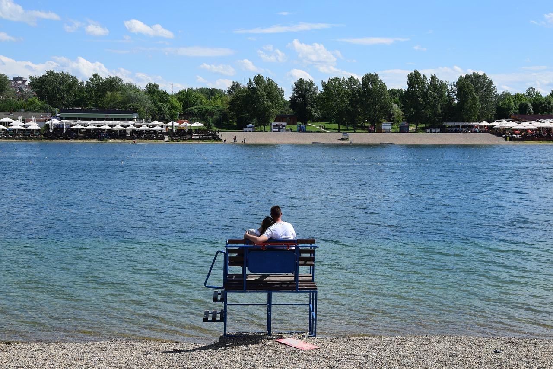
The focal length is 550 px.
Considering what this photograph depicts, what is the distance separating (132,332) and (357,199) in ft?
82.4

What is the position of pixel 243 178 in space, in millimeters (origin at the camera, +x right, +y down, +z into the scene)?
(-2818, -485, 47594)

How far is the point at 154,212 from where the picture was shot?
28.3 meters

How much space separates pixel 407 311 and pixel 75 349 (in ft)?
23.8

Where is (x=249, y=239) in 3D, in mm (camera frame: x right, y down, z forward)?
(-503, 1007, 10109)

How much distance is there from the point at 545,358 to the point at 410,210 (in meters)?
21.5

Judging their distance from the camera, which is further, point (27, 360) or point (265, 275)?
point (265, 275)

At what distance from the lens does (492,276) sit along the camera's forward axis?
1584 centimetres

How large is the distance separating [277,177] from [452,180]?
51.8 feet

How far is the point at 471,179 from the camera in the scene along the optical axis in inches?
1991

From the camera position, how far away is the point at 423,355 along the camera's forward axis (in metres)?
9.12

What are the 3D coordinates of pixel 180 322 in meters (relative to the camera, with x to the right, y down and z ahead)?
(-2.06, 2.97, 11.88)

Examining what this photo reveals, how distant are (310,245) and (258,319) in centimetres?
322

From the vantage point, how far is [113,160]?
220 ft

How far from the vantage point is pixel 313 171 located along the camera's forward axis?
55.9 metres

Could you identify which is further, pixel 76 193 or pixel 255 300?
pixel 76 193

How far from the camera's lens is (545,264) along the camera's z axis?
17344 mm

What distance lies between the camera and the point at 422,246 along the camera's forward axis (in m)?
20.3

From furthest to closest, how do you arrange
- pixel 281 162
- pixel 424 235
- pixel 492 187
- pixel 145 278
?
pixel 281 162
pixel 492 187
pixel 424 235
pixel 145 278

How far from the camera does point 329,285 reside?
14.9 meters

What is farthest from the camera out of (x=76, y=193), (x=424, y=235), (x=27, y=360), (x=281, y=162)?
(x=281, y=162)

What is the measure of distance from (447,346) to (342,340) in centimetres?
190

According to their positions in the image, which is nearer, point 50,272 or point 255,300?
point 255,300
